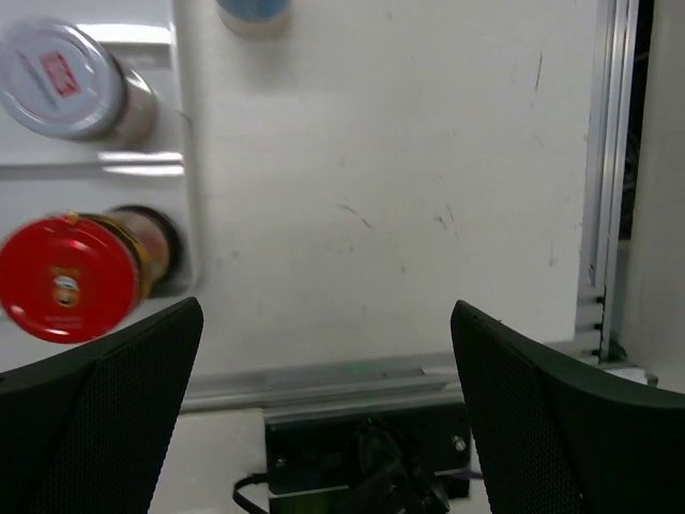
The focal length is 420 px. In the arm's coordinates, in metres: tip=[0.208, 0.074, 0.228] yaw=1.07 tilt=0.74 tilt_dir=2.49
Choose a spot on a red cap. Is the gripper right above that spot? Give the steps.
Red cap: at (70, 286)
Going straight down, the gripper lands at: (300, 243)
Gap right in the image ≈ -0.122 m
Gap up in the image ≈ -0.005 m
Image right, in the arm's axes = (cos(yaw), sin(yaw)) = (cos(1.07), sin(1.07)) = (0.480, 0.877)
Image up, in the arm's axes = (-sin(yaw), cos(yaw)) = (-0.877, 0.480)
Move = gap right × image right + gap up × image up = -0.122 × (0.480, 0.877) + (-0.005) × (-0.877, 0.480) = (-0.054, -0.109) m
Goal = tip + move = (0.208, 0.074) + (-0.054, -0.109) = (0.154, -0.035) m
Distance to move = √((-0.054)² + (-0.109)²) = 0.122 m
Lined up (within 0.02 m)? 0.122 ≥ 0.02, so no
